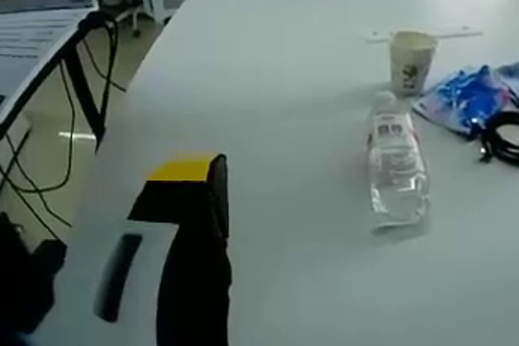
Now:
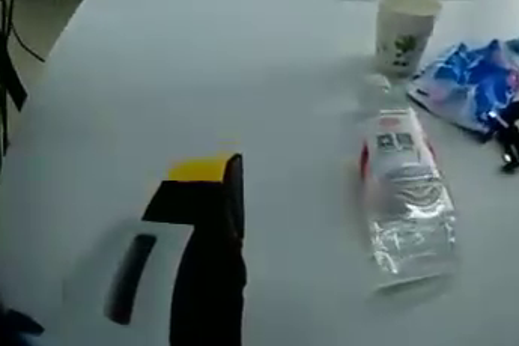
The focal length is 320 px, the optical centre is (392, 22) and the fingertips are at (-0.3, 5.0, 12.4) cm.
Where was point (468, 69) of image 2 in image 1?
[459, 88]
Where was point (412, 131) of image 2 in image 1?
[403, 124]
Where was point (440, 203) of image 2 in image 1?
[414, 167]
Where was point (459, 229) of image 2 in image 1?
[437, 196]
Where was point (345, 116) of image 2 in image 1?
[358, 124]
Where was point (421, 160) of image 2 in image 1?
[406, 141]
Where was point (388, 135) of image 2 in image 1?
[385, 125]
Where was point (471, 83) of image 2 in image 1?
[462, 98]
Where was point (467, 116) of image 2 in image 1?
[454, 121]
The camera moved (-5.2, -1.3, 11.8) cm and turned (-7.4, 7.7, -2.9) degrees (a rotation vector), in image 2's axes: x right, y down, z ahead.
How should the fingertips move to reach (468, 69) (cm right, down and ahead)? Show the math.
Match in image 1: (459, 88)
Lens distortion: small
With the camera's turn undone = (459, 88) rotated by (7.4, -7.7, 2.9) degrees = (412, 47)
Disparity in x = 412 - 468 = -56 px
Pixels from centre = 412 - 392 = 20 px
Depth = (focal length × move right - pixels from centre × move ahead) / disparity = (320 × (-5.2) - 20 × 11.8) / (-56) = (-1664 - 236) / (-56) = -1900 / (-56) = 33.9 cm
Right of the camera ≈ 8.3 cm
Down from the camera ≈ 5.2 cm
From the fingertips = (right, down, depth) - fingertips = (8.3, 5.2, 33.9) - (-0.3, 5.0, 12.4) = (8.6, 0.2, 21.5) cm
Between the fingers? no
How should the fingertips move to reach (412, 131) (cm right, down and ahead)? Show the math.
Match in image 1: (403, 124)
Lens distortion: small
With the camera's turn undone = (403, 124) rotated by (7.4, -7.7, 2.9) degrees = (356, 80)
Disparity in x = 356 - 412 = -56 px
Pixels from centre = 356 - 392 = -36 px
Depth = (focal length × move right - pixels from centre × move ahead) / disparity = (320 × (-5.2) - (-36) × 11.8) / (-56) = (-1664 - (-424.8)) / (-56) = -1239.2 / (-56) = 22.1 cm
Right of the camera ≈ 1.5 cm
Down from the camera ≈ 7.9 cm
From the fingertips = (right, down, depth) - fingertips = (1.5, 7.9, 22.1) - (-0.3, 5.0, 12.4) = (1.8, 2.9, 9.7) cm
Between the fingers? no
